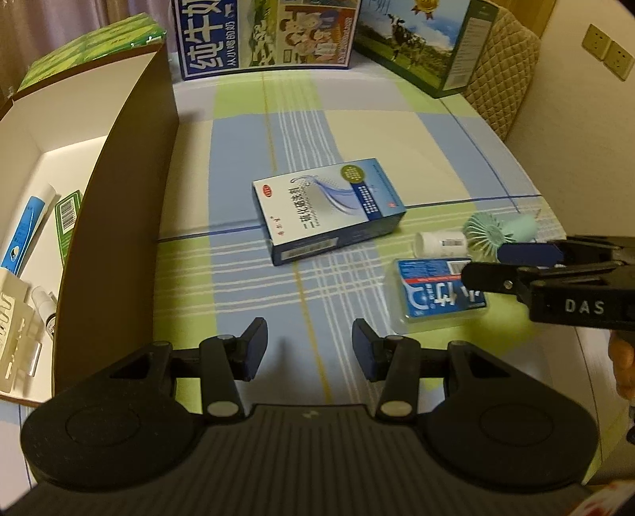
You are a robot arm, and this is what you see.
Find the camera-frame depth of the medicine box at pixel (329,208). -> 23.4 cm
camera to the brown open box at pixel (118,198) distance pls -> 16.3 cm
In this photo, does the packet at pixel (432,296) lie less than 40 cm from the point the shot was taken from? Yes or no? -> yes
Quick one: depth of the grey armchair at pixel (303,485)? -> not in this picture
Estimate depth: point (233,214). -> 26.9 cm
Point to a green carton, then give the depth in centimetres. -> (66,222), 18.0 cm
